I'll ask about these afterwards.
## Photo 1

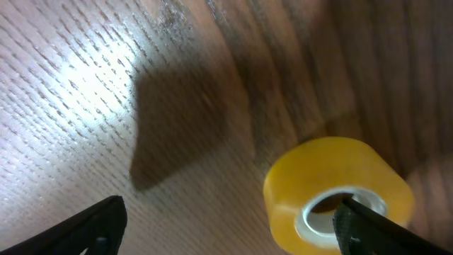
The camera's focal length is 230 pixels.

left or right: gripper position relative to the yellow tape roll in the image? left
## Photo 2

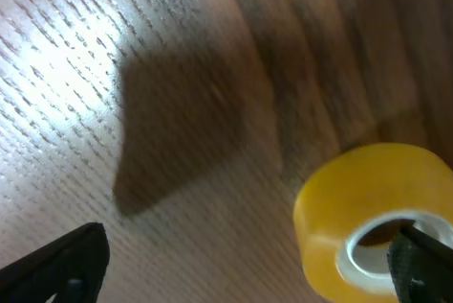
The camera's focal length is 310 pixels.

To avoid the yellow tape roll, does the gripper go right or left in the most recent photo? left
